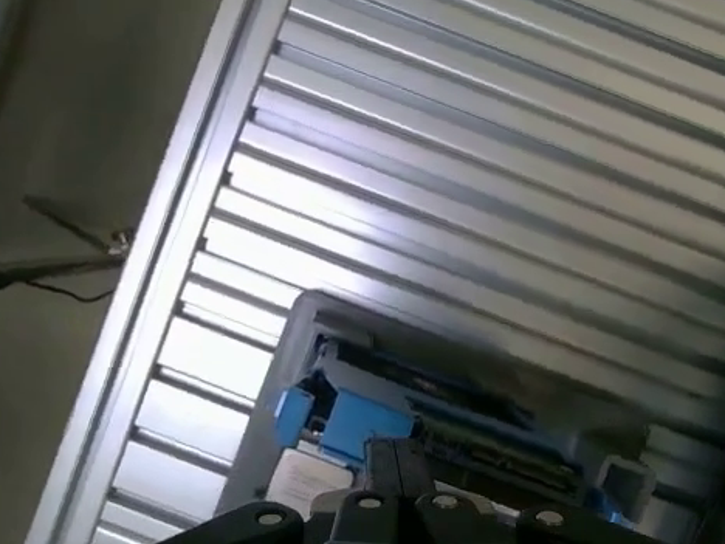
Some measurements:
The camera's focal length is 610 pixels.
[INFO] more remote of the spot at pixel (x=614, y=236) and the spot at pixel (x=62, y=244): The spot at pixel (x=62, y=244).
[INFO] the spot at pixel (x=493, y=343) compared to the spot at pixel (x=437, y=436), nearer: The spot at pixel (x=437, y=436).
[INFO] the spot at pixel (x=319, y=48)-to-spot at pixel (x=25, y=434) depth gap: 84.1 cm.
